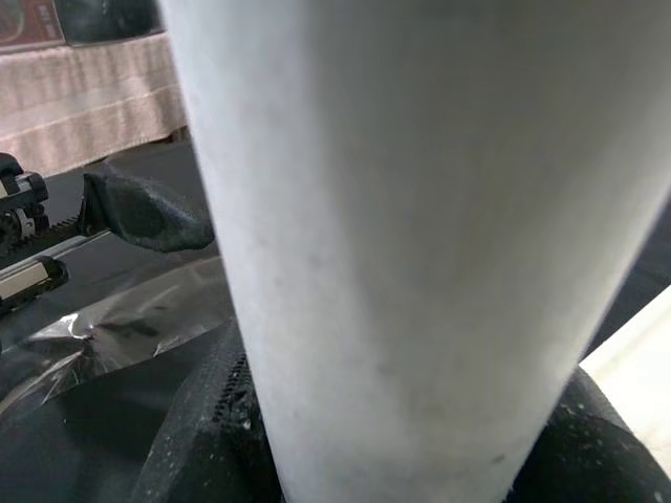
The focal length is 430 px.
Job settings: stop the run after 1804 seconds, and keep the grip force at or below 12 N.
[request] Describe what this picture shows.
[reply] A large pale tapered object fills the middle of the view between dark gripper fingers, with a dark surface, some clear plastic, another black gripper and a light pinkish cloth behind it.
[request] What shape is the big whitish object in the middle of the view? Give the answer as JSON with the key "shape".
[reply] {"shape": "rounded and tapered, narrower toward the bottom"}
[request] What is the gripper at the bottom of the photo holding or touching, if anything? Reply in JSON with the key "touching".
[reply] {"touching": "a pale, smooth, leg-like object"}
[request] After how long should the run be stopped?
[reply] 1804 seconds
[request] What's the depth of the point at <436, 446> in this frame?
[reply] 6 cm
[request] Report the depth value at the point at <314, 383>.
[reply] 5 cm
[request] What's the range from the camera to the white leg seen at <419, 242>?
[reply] 4 cm
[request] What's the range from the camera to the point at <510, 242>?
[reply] 4 cm
